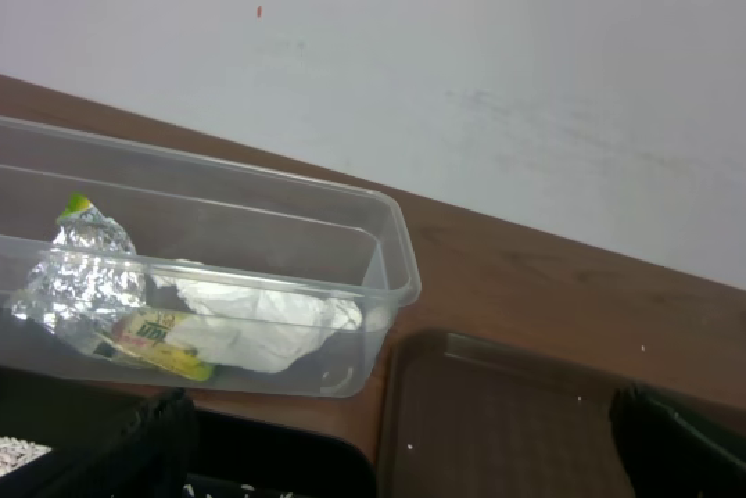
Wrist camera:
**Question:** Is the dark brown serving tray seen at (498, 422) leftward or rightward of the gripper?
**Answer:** right

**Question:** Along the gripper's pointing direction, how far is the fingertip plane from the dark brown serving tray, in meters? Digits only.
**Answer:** 0.161

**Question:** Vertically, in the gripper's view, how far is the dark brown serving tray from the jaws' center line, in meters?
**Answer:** 0.177 down

